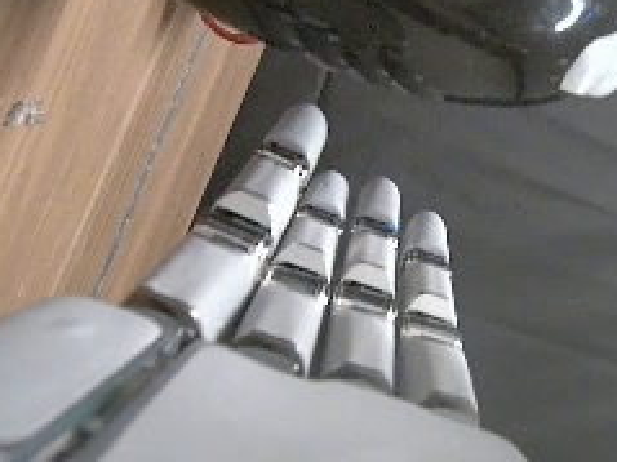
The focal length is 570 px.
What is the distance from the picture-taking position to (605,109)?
778 millimetres

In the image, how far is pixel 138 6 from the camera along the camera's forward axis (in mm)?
379

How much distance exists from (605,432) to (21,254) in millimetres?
813

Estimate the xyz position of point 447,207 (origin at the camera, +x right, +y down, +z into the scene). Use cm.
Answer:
(20.1, -3.0, 79.3)

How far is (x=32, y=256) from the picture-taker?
0.386 meters

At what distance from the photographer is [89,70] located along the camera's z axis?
355mm

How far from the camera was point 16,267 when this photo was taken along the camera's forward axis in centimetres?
37.3

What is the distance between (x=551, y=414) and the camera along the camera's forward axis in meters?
0.815

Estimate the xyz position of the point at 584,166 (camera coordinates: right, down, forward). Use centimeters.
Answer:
(40.9, -8.9, 78.5)

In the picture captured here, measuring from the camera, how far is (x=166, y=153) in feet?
1.830

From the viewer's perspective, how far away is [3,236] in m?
0.342

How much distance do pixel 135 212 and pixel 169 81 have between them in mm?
114

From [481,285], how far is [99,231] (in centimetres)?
52.2

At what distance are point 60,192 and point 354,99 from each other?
1.546 ft

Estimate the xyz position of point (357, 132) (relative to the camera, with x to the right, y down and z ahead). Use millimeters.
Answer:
(73, -123, 787)

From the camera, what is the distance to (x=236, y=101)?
74.7 centimetres
